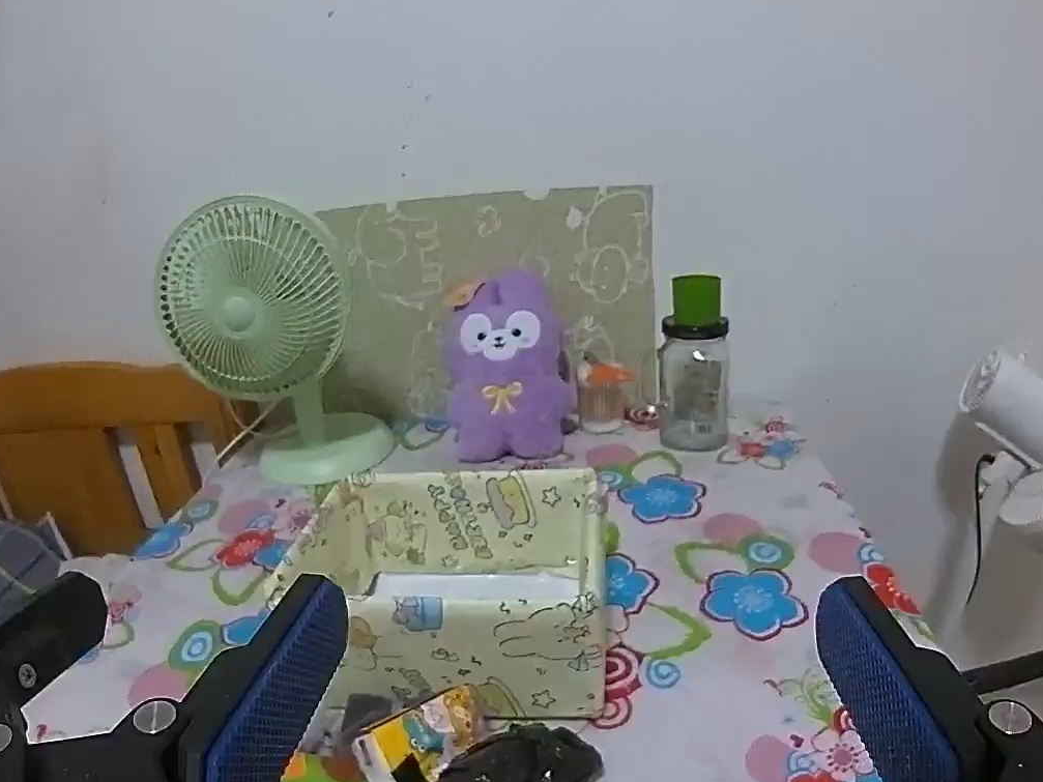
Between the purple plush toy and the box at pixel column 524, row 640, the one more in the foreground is the box.
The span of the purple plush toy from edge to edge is 12 cm.
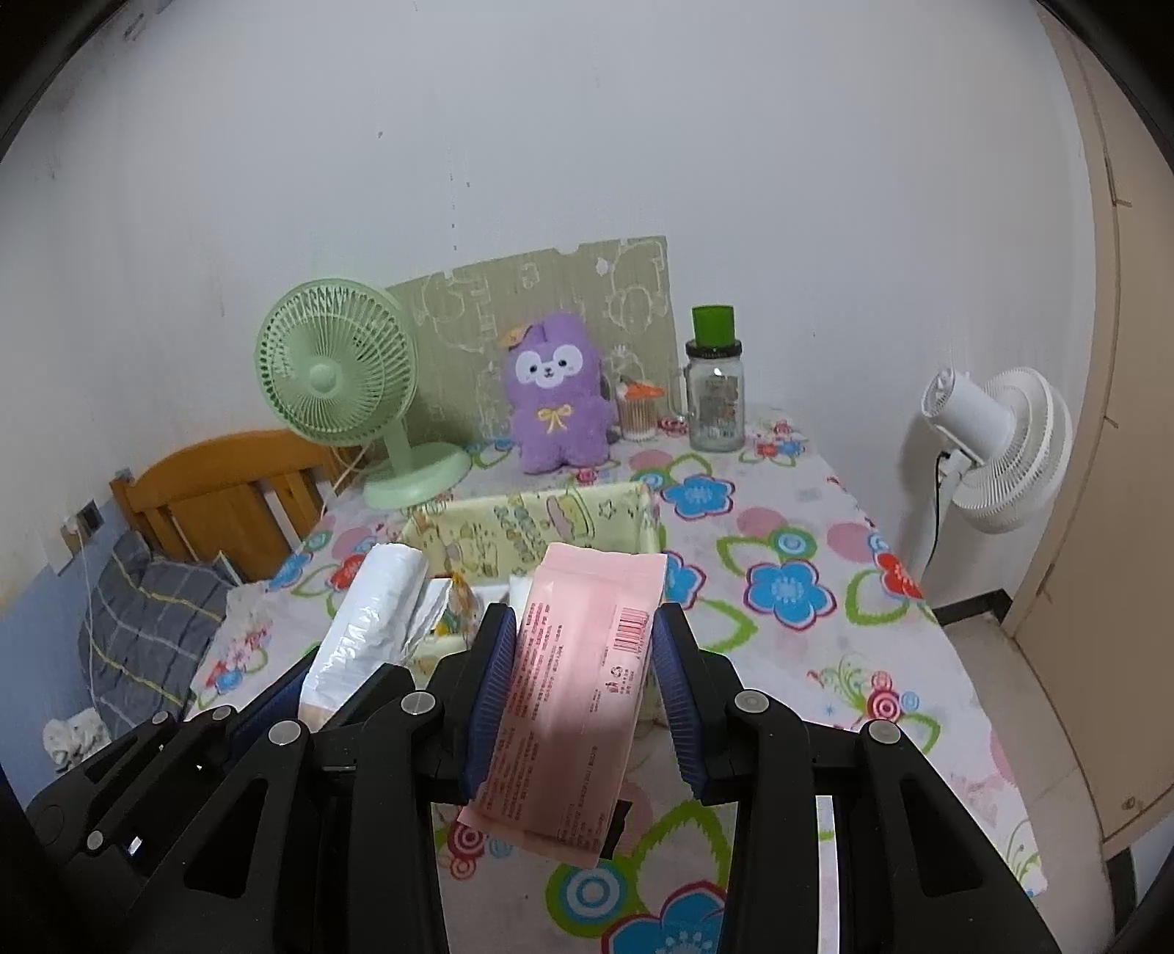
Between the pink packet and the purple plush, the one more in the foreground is the pink packet.
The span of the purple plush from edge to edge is 12 cm.
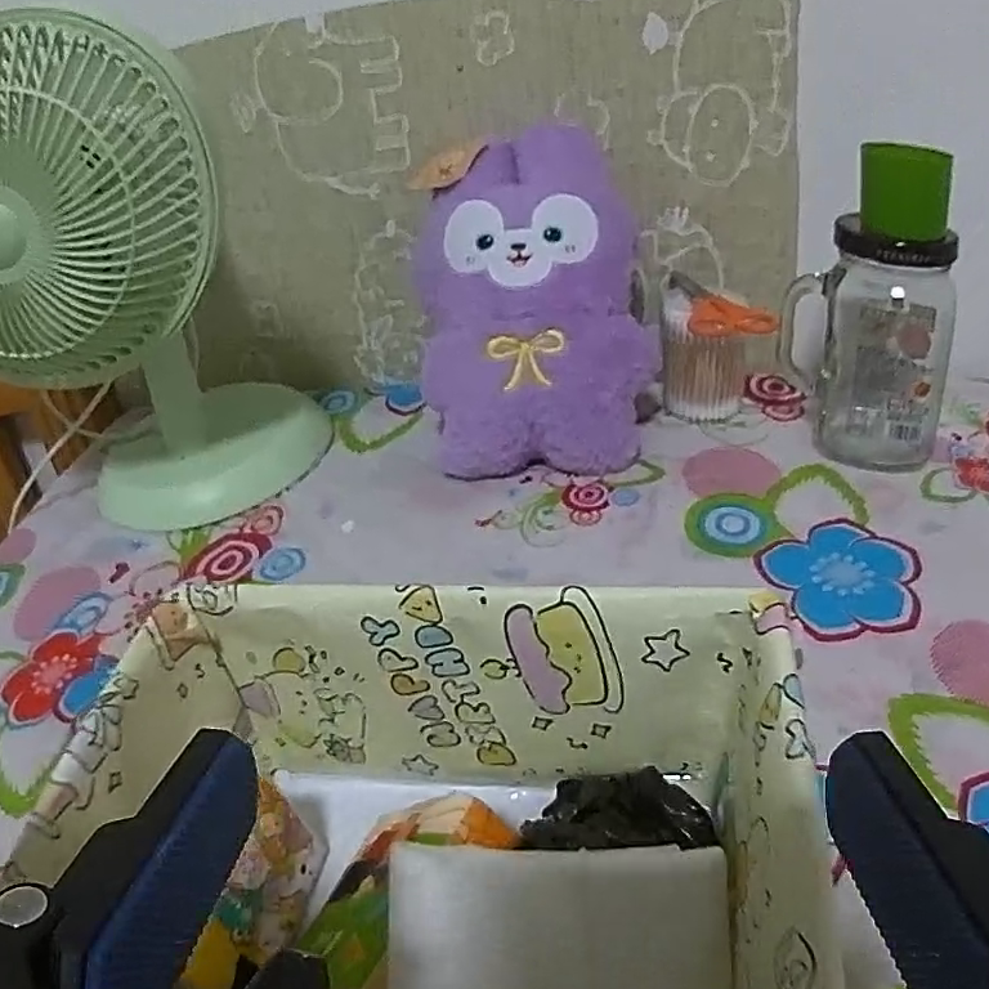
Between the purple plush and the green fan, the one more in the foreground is the green fan.
